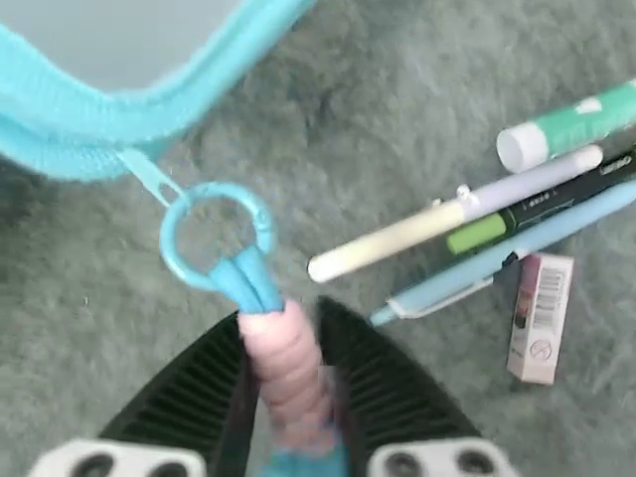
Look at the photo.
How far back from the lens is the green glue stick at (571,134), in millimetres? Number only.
192
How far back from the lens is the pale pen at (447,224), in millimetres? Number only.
200
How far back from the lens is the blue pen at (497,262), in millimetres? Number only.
203
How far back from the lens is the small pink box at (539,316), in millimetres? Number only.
202
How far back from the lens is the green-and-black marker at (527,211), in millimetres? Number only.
202
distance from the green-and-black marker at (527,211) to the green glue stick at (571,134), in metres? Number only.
0.037
